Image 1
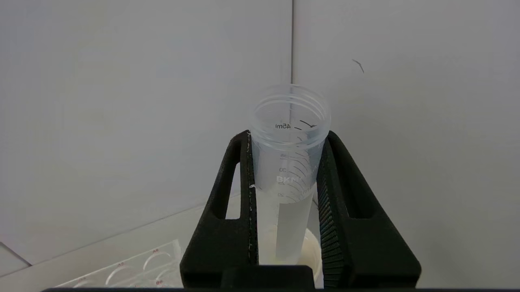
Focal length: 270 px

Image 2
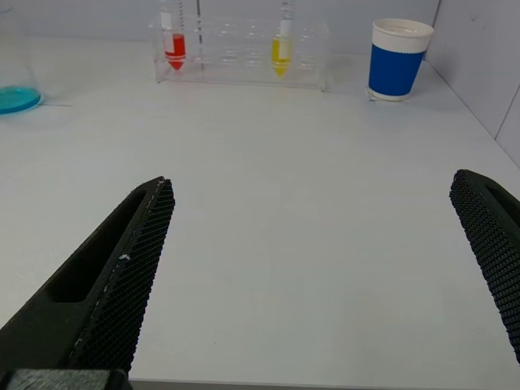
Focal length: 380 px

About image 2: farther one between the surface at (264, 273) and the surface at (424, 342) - the surface at (264, 273)
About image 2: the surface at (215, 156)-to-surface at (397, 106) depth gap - 10.7 cm
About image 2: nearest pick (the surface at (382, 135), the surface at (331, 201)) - the surface at (331, 201)
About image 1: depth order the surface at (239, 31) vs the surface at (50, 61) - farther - the surface at (239, 31)
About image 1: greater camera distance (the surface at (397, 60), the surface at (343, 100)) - the surface at (343, 100)
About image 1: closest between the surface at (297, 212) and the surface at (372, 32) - the surface at (297, 212)
